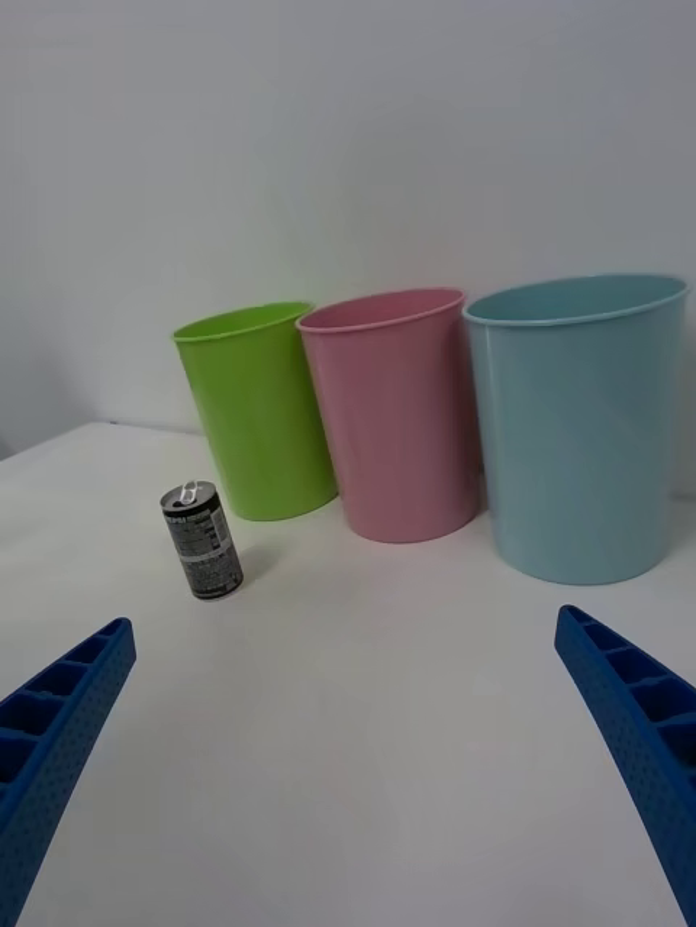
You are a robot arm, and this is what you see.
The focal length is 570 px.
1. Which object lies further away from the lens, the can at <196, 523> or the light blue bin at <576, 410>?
The can is further.
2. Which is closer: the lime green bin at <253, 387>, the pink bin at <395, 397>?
The pink bin, by the look of it.
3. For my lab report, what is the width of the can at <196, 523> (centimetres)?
Maybe 4.9 cm.
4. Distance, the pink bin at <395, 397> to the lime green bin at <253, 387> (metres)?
Approximately 0.168 m.
